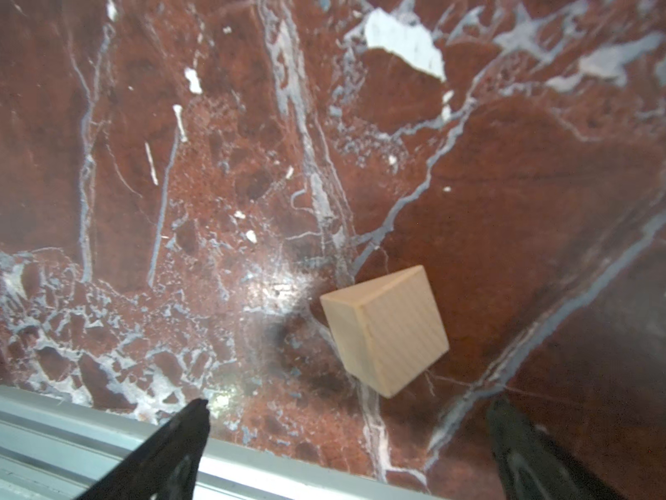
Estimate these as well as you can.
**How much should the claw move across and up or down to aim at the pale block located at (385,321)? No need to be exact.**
right by 1 cm, then up by 3 cm

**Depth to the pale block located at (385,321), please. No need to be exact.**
roughly 9 cm

